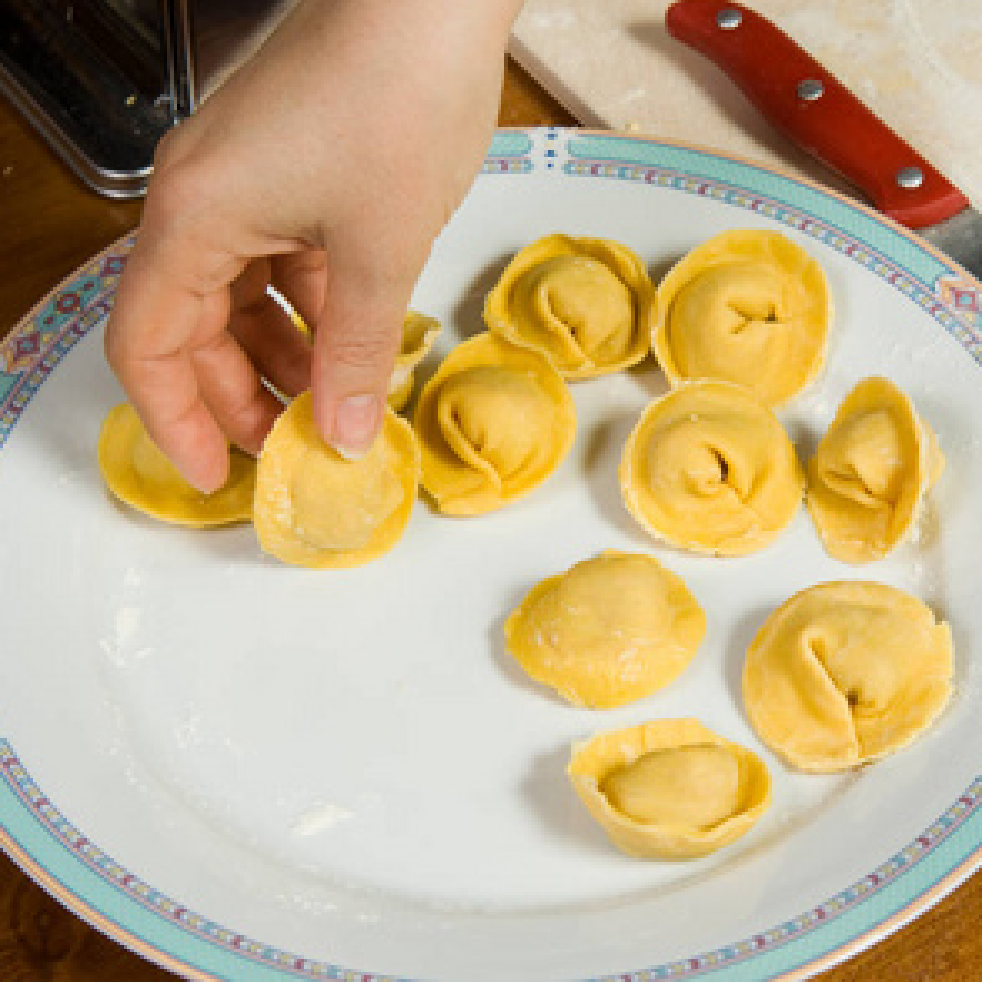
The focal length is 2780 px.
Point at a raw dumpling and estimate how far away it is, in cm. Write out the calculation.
Position in the image: (846, 676)
Opposite edges: (749, 716), (950, 632)
Size in the image = sqrt((950 - 749)^2 + (716 - 632)^2) = 218 px
True size: about 5.0 cm
Depth = focal length * true size / size in the image = 2780 * 5.0 / 218 = 63.8 cm
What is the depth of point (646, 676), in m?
0.653
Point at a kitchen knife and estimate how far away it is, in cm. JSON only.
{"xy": [960, 238], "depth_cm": 74.3}
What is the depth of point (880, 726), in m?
0.643
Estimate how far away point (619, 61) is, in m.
0.819
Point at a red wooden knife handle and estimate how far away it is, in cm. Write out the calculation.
Position in the image: (816, 108)
Opposite edges: (679, 1), (950, 215)
Size in the image = sqrt((950 - 679)^2 + (215 - 1)^2) = 345 px
True size: about 9.5 cm
Depth = focal length * true size / size in the image = 2780 * 9.5 / 345 = 76.6 cm
